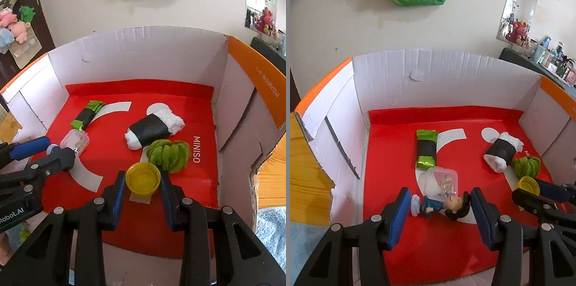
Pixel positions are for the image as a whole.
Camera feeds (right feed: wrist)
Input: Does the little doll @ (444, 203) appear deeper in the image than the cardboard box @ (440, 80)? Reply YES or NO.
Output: NO.
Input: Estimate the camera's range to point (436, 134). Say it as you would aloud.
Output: Seven inches.
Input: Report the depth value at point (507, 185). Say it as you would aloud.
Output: Six inches.
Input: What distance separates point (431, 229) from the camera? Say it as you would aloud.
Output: Five inches.
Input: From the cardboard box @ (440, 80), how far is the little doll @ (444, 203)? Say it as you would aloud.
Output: Six inches.
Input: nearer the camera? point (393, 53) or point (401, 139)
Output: Point (393, 53).
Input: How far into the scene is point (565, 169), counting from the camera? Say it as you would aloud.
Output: Six inches.
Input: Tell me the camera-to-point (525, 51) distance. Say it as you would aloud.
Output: Thirty-one inches.
